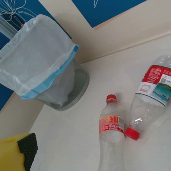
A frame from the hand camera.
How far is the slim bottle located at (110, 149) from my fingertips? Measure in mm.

241 mm

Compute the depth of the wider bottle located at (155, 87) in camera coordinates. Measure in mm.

340 mm

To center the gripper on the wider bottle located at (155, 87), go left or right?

right

